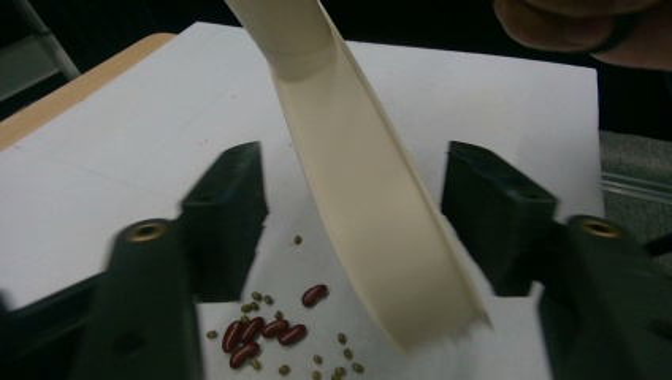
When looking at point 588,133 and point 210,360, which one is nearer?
point 210,360

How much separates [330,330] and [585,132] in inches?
10.24

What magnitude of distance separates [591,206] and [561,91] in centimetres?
14.7

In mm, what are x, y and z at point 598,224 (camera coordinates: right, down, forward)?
(58, 7, 76)

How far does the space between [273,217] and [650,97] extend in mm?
1382

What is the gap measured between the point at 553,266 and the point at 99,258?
10.44 inches

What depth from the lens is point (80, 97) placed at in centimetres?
41.6

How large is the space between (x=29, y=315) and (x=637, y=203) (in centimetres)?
130.3

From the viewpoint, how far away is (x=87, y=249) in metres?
0.240

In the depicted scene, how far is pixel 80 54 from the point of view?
1.483 m

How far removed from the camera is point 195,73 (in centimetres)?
40.3

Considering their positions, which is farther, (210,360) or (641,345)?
(210,360)

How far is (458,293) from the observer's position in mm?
109

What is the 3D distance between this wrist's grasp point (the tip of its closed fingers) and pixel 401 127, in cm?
21.0

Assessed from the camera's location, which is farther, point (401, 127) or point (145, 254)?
point (401, 127)

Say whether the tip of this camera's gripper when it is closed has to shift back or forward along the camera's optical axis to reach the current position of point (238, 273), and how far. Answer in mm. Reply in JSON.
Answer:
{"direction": "back", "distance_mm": 20}

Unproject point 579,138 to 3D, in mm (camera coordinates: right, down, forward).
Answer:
(197, -42, 277)

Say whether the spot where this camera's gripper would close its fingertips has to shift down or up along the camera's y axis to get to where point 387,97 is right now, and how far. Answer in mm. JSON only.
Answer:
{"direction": "up", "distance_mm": 87}

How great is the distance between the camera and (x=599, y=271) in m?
0.062

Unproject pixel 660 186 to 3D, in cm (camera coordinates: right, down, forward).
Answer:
(96.3, -1.3, 101.5)

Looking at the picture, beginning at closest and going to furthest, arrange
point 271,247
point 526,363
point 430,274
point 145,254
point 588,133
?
point 145,254 → point 430,274 → point 526,363 → point 271,247 → point 588,133

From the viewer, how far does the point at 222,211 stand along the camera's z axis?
78 millimetres

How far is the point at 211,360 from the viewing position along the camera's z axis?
0.182 meters

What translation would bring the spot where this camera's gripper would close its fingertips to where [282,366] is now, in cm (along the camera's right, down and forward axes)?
(-3.2, 9.6, 7.0)

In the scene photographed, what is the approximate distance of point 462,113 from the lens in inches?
12.27

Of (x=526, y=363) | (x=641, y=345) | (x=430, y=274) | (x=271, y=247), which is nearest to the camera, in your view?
(x=641, y=345)
